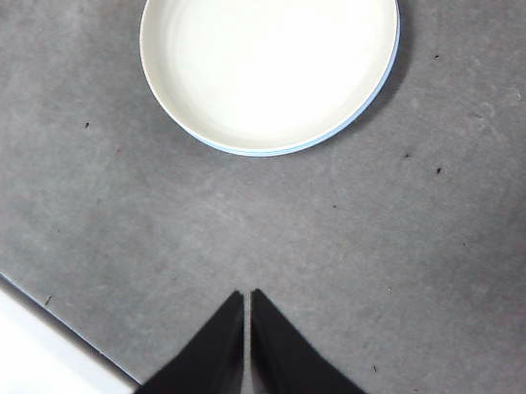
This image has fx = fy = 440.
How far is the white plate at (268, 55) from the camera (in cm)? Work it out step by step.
Actual size ≈ 20.4 cm
Opposite edges: (141, 62), (393, 62)
Size in pixels = 393 − 141 = 252 px
Depth = focal length × actual size / size in pixels = 440 × 20.4 / 252 = 35.6 cm
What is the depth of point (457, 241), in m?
0.304
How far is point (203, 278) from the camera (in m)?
0.343
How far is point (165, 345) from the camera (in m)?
0.339
